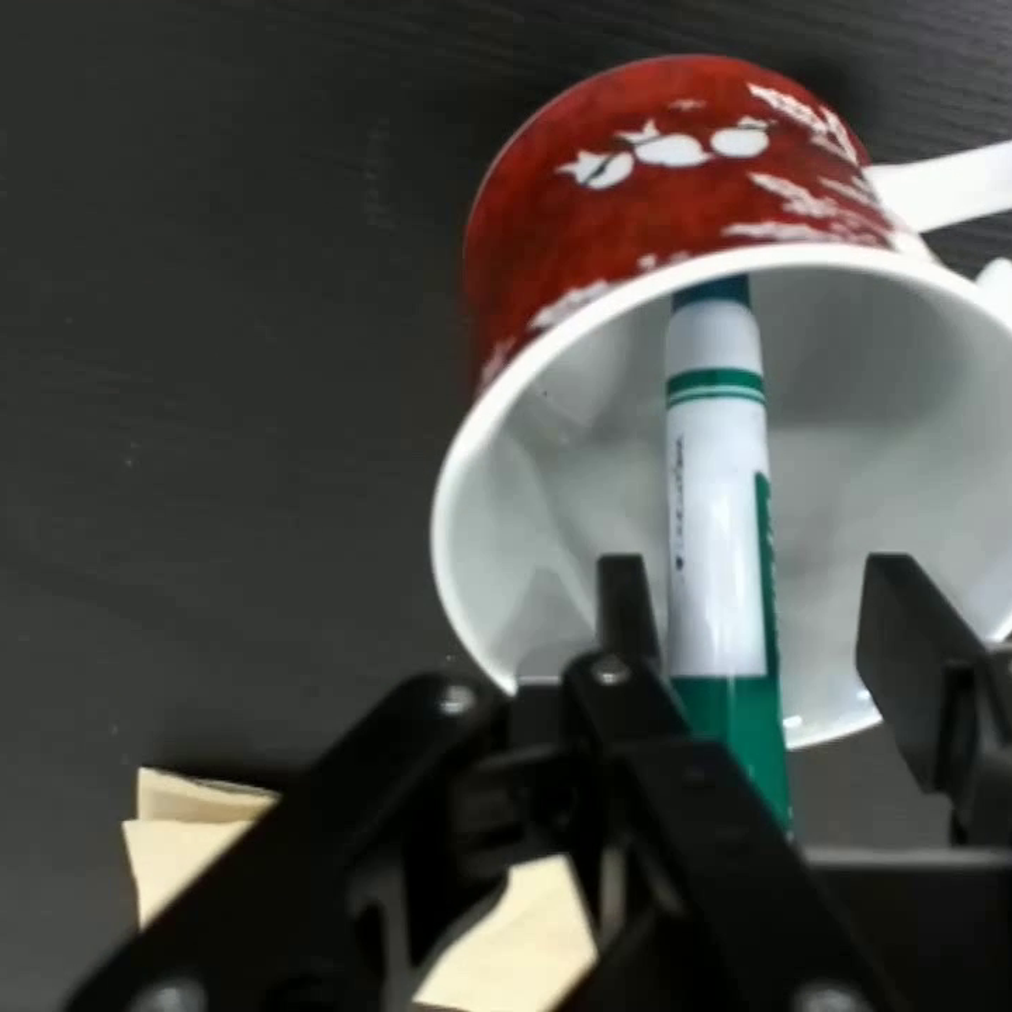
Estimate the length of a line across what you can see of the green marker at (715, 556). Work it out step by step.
Real size ≈ 1.7 cm
Opposite edges: (671, 560), (773, 553)
Apparent size = √((773 - 671)² + (560 - 553)²) = 102 px
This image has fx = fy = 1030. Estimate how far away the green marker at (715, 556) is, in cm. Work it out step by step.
Depth = focal length × real size / apparent size = 1030 × 1.7 / 102 = 17.2 cm
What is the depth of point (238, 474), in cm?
25.3
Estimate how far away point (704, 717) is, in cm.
16.1
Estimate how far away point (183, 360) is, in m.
0.234
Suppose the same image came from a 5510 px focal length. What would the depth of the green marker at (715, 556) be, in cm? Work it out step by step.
Depth = focal length × real size / apparent size = 5510 × 1.7 / 102 = 91.8 cm
